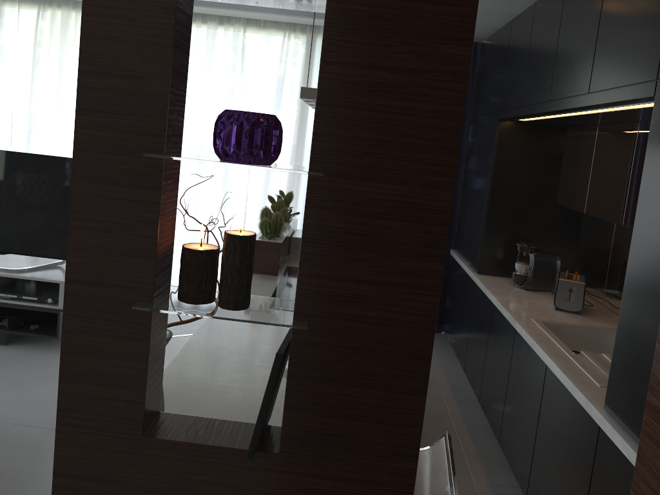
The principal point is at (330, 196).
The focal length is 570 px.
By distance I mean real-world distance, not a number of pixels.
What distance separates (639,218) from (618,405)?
2.09ft

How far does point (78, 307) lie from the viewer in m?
1.11

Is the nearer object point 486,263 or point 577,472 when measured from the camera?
point 577,472

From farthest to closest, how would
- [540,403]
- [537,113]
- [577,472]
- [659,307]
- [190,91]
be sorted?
[190,91], [537,113], [540,403], [577,472], [659,307]

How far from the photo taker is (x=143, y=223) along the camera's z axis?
3.58 feet

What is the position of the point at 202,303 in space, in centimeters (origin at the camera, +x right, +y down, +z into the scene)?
(-25, 21, 113)

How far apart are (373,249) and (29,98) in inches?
196

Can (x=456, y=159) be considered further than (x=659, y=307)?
No

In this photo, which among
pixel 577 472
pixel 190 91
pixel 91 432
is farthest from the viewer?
pixel 190 91

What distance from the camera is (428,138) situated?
3.46 ft

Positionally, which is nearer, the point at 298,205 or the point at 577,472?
the point at 577,472

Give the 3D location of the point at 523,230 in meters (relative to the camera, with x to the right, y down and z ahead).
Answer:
(1.37, 0.24, 4.02)

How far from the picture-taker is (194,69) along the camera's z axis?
16.5 ft

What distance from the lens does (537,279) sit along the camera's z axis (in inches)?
145

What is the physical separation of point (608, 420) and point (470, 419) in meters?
1.65

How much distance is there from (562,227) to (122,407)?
3.54m

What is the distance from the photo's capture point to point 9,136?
519cm

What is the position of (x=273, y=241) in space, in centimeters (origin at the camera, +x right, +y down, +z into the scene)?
(-34, 27, 339)

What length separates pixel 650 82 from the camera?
6.43 feet

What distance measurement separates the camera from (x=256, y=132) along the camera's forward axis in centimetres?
105

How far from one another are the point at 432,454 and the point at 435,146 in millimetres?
1118

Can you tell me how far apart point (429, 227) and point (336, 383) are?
1.17 feet

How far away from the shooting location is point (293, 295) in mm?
3015
